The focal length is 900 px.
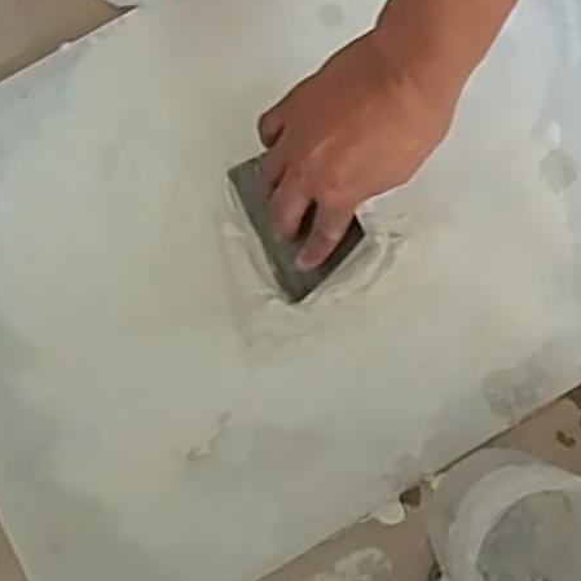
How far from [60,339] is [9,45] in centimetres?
23.5

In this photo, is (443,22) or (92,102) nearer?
(443,22)

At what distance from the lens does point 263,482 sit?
631 mm

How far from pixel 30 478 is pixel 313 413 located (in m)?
0.200

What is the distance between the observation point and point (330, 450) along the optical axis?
0.634 m

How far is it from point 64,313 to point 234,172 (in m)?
0.159

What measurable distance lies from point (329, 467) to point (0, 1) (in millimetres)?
437

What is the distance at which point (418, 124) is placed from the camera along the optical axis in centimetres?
51.1

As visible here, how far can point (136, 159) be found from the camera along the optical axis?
668 mm

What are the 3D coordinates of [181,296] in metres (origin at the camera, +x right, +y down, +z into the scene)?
(-0.078, 0.004, 0.654)

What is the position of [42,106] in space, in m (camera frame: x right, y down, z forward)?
(-0.187, -0.139, 0.675)

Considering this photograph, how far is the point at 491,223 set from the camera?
647 mm

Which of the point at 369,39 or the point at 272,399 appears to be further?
the point at 272,399

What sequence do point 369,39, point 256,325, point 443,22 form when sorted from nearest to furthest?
point 443,22 → point 369,39 → point 256,325

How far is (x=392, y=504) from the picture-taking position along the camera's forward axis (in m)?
0.634

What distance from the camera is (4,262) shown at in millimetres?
665

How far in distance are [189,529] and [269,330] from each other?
14.5 cm

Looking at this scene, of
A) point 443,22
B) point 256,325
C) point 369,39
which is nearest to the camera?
point 443,22

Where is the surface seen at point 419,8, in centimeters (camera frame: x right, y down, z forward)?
(6.7, -14.6, 45.4)

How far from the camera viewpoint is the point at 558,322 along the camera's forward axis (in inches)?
25.16

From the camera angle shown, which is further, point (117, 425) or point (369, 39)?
point (117, 425)

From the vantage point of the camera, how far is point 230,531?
2.059 feet

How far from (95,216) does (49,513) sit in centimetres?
20.9
